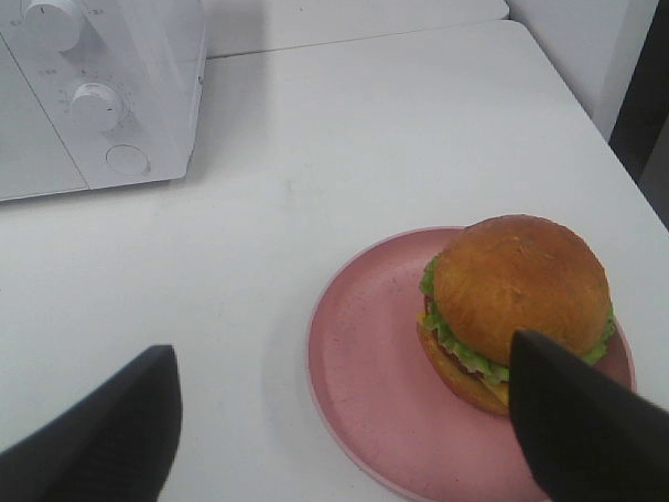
Work out whether the pink plate at [370, 384] or the point at [177, 259] is the more distant one.
The point at [177, 259].

Which of the point at [177, 6] or the burger at [517, 309] is the shorter distance from the camera?
The burger at [517, 309].

Find out if the point at [517, 189] is farther than 0.3 m from the camera
Yep.

Does the point at [433, 95] or the point at [476, 171] sit farther from the camera?
The point at [433, 95].

